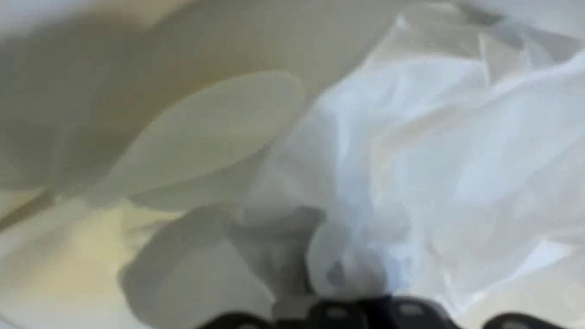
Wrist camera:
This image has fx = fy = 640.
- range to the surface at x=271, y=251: 6.1 inches.
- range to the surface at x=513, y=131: 6.5 inches.
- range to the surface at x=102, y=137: 6.9 inches.
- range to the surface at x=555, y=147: 6.8 inches.
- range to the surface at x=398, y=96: 5.9 inches.
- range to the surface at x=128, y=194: 7.6 inches.
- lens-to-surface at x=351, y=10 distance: 6.9 inches.
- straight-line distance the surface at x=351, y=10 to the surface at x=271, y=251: 2.7 inches.
